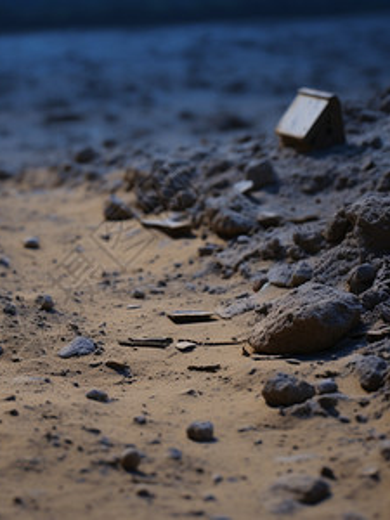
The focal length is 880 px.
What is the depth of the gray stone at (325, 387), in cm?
336.8
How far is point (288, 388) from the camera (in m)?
3.354
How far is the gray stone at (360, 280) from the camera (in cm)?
411.7
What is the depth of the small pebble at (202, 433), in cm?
319.3
